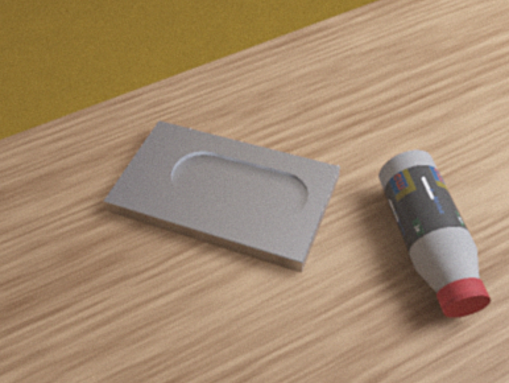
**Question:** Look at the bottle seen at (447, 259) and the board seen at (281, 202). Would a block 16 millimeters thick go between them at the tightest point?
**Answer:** yes

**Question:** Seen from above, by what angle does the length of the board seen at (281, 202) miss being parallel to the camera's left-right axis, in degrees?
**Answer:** 21

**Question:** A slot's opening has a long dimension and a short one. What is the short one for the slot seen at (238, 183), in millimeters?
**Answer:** 48

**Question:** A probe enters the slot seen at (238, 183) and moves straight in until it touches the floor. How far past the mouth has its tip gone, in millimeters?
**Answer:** 4

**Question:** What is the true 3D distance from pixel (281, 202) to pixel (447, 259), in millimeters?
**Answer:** 130

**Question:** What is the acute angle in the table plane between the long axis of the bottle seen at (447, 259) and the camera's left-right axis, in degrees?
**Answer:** 80

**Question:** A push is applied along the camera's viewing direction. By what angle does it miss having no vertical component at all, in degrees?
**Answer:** 51

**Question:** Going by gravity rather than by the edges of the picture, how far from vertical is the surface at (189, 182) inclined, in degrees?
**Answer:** 90

